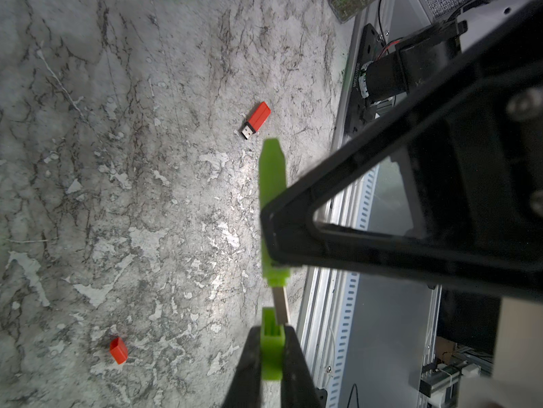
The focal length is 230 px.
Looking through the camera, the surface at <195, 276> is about 9.9 in away.
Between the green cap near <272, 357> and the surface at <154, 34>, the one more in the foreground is the green cap near <272, 357>.
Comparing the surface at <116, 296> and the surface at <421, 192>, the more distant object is the surface at <116, 296>.
